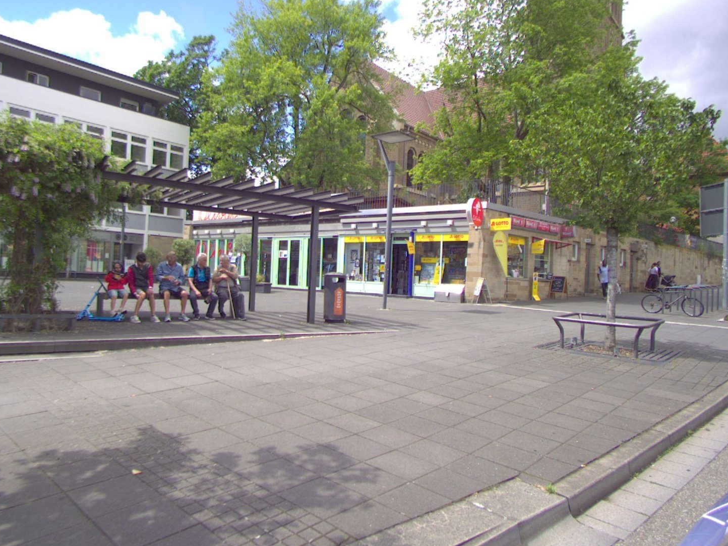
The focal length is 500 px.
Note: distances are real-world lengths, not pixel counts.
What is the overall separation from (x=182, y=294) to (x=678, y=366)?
8339mm

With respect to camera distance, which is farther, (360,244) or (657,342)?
(360,244)

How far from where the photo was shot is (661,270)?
95.6 feet

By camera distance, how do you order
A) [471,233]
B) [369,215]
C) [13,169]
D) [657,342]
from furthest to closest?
[369,215]
[471,233]
[657,342]
[13,169]

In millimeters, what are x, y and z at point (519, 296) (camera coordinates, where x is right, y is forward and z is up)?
(6164, 20714, -887)

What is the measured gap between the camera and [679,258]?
3345 centimetres

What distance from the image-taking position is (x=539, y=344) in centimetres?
925

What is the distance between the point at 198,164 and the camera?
140ft

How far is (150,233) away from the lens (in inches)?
1337

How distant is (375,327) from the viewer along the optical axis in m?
9.76

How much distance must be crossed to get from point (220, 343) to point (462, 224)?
46.0 feet

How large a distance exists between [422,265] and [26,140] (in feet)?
52.9

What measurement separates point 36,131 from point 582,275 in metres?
23.1

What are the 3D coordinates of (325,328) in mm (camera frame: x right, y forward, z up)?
(-704, 9091, -980)

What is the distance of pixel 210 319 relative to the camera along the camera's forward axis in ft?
31.7

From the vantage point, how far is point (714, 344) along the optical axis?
404 inches

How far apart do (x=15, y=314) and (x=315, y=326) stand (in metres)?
4.86

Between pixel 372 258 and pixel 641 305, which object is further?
pixel 372 258

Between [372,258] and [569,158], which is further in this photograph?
[372,258]

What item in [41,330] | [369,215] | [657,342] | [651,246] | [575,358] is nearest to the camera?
[41,330]

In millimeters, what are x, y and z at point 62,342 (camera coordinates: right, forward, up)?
(-3948, 6219, -879)

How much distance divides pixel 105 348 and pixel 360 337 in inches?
159

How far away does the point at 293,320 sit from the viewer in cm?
1029
